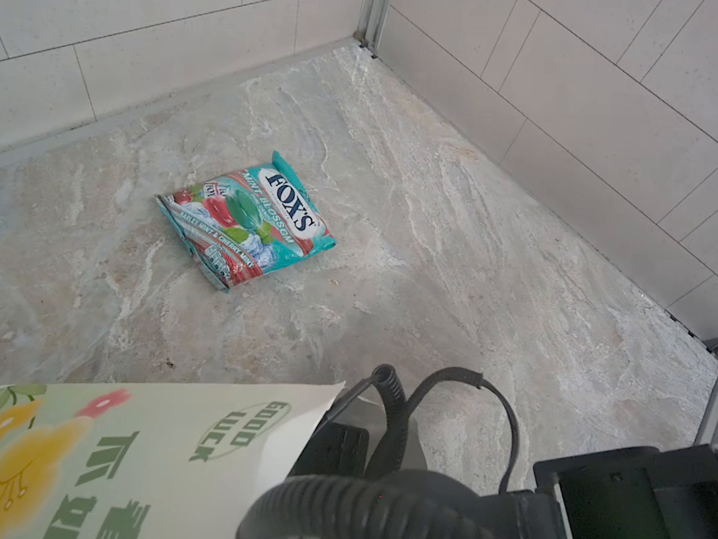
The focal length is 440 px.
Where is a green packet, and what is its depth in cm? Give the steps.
Location: (248, 220)
Edge pixels: (186, 245), (308, 198)
Size in pixels = sqrt((308 - 186)^2 + (245 - 198)^2) = 131 px
True size: about 13.8 cm
Distance from the camera = focal length * true size / size in pixels = 440 * 13.8 / 131 = 46.4 cm
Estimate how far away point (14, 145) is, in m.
0.485
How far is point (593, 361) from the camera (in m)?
0.531
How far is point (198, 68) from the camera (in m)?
0.599
